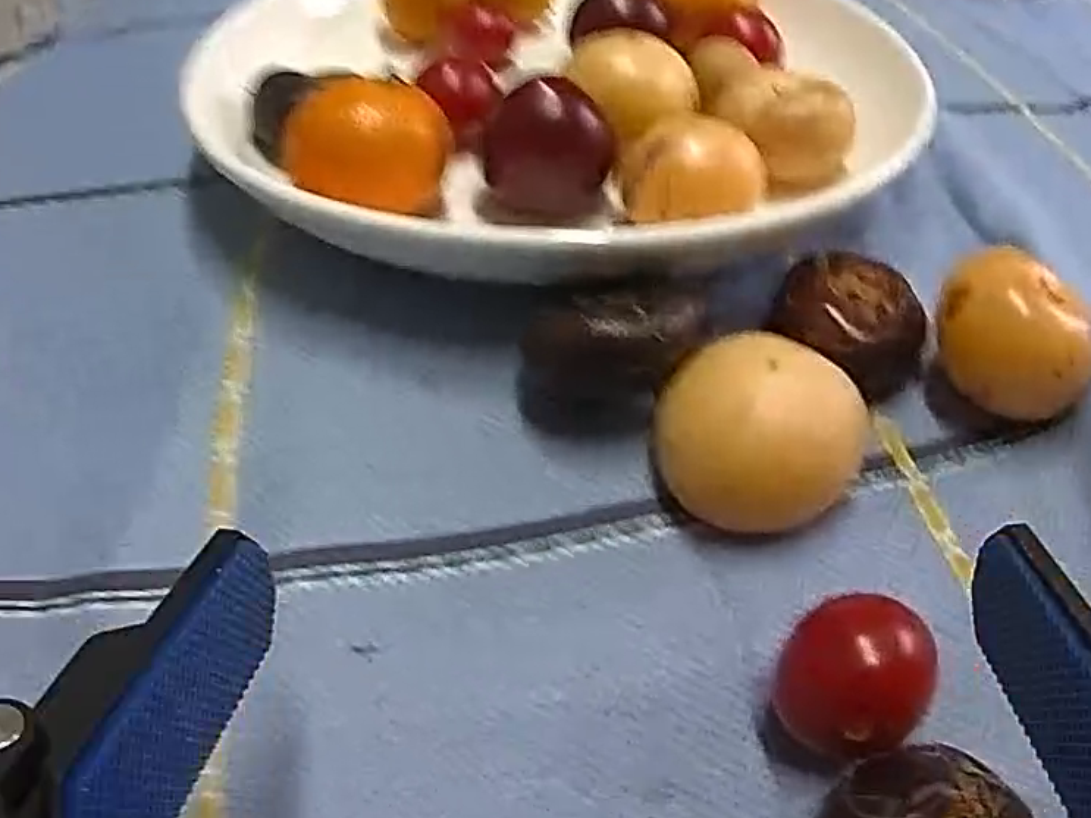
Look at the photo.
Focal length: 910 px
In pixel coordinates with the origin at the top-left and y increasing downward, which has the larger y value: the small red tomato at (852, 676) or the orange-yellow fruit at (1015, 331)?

the small red tomato

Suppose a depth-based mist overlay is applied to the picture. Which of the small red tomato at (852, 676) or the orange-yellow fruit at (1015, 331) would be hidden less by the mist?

the small red tomato

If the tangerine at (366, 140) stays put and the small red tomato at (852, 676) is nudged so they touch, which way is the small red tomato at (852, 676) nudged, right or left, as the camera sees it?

left

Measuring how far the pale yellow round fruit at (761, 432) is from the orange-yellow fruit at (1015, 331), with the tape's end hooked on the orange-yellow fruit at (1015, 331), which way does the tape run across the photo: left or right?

left

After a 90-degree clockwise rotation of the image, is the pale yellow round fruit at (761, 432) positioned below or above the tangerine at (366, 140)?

below

